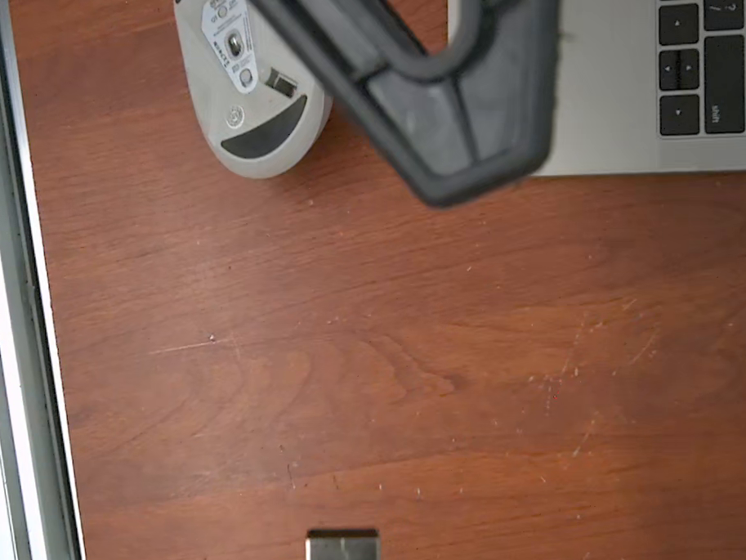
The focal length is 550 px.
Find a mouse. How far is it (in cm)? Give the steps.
Position in the image: (262, 105)
Edge pixels: (174, 9), (301, 158)
Span in the image = √((301 - 174)² + (158 - 9)²) = 196 px
Physical span ≈ 8.4 cm
Distance from the camera = focal length × physical span / span in the image = 550 × 8.4 / 196 = 23.6 cm
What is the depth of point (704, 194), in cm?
25.1
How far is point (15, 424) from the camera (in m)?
0.294
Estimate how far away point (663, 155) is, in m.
0.249
